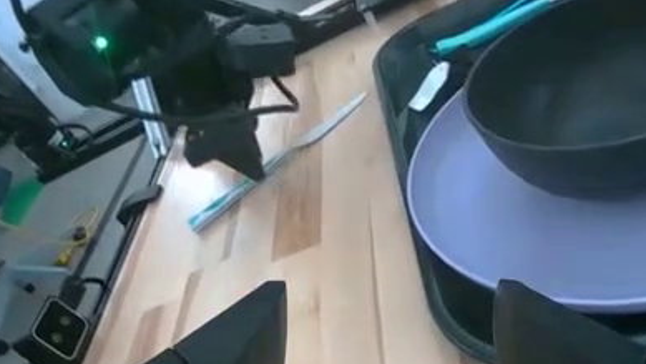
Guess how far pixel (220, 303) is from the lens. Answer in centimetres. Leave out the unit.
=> 42.9
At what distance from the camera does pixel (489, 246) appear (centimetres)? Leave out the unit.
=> 31.5
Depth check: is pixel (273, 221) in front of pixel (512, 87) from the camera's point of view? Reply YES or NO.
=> NO
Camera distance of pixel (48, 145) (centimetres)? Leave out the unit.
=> 85.9
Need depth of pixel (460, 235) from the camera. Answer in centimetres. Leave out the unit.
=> 32.6
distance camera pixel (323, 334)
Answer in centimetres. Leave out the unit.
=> 35.2
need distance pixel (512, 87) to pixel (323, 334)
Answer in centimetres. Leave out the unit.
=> 19.9
